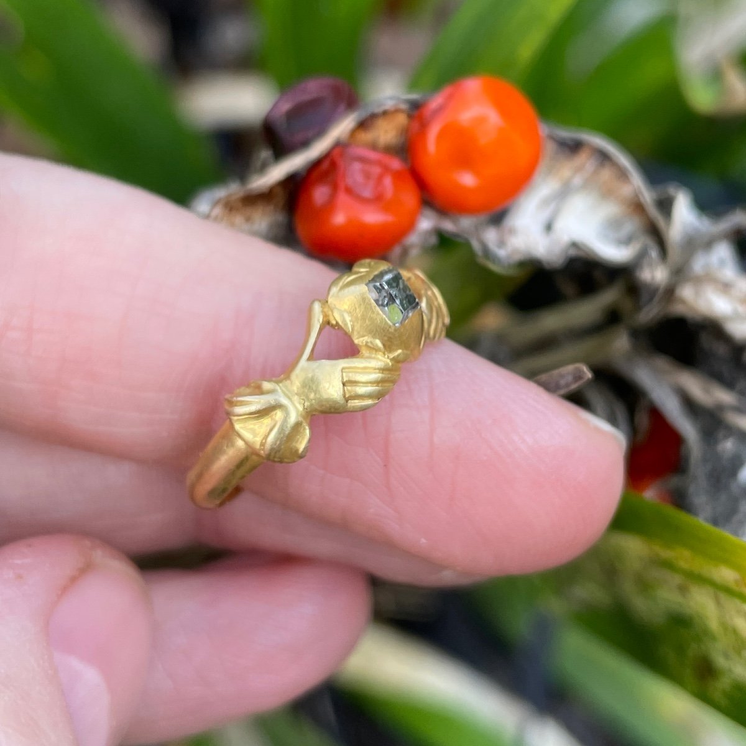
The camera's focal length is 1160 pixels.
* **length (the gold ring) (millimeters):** 19
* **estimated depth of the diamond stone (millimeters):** 70
